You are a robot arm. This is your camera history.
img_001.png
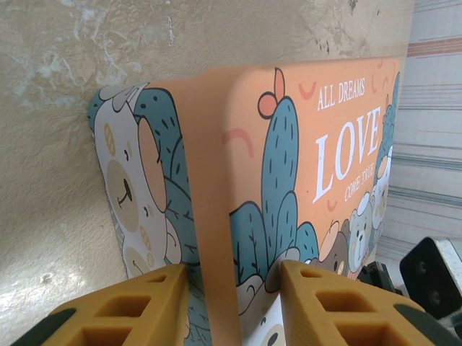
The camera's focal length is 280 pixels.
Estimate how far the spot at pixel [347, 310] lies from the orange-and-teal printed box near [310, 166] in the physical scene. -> 4.4cm
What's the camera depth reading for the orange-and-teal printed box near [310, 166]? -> 9.5cm
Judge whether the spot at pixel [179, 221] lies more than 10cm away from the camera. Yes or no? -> no
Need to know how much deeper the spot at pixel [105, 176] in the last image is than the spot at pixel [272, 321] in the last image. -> 2.1cm
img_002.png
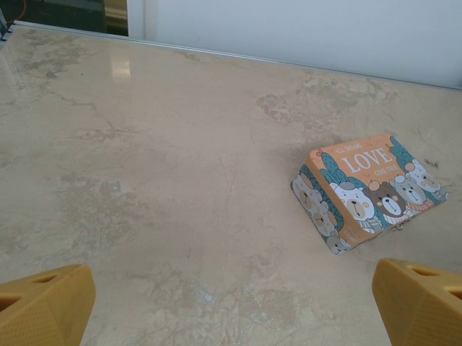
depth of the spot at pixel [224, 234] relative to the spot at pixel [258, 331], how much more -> 6.0cm
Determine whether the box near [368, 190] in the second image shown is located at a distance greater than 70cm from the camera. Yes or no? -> no
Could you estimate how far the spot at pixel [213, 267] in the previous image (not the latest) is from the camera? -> 7.7cm
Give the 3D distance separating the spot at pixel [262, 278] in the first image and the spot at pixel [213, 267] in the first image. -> 1.6cm
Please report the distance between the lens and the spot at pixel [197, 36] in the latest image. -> 67.5cm
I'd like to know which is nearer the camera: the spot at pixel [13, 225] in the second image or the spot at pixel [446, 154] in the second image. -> the spot at pixel [13, 225] in the second image
